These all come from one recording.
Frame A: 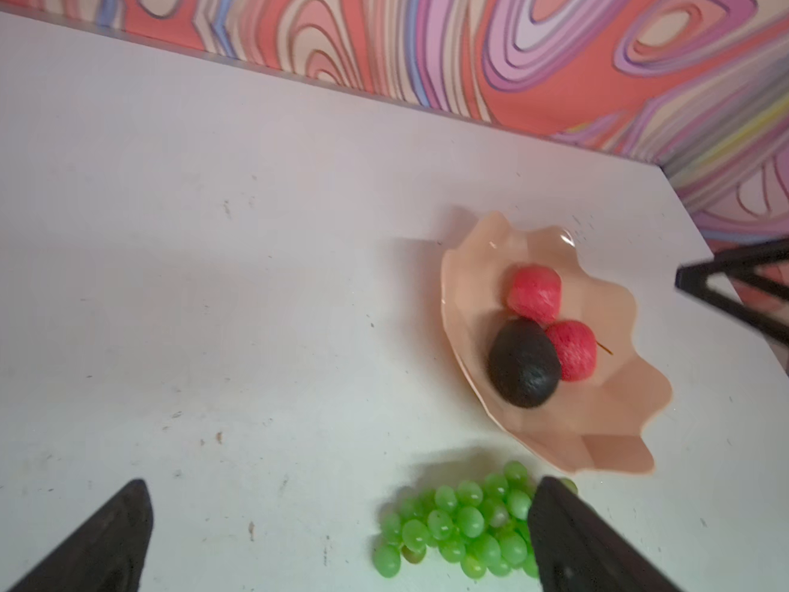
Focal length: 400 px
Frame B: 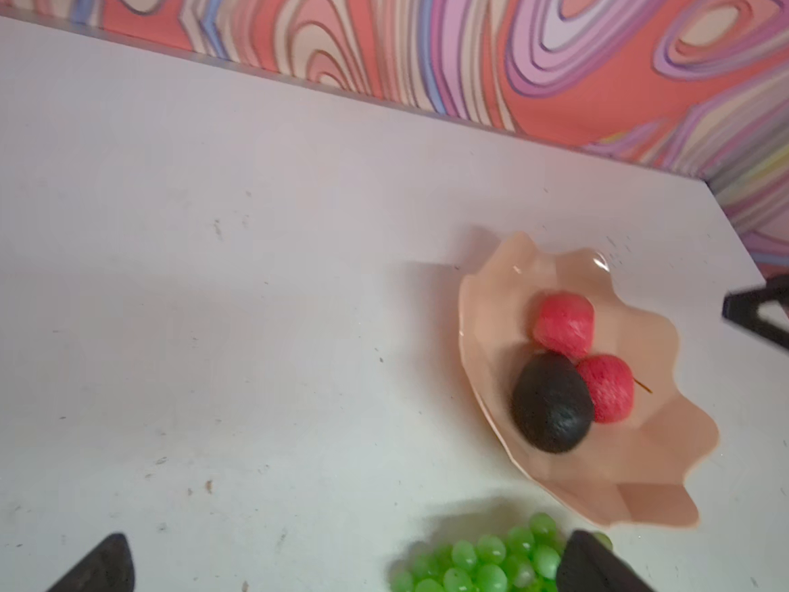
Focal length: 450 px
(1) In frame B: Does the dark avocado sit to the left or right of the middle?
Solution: right
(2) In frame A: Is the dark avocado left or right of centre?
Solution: right
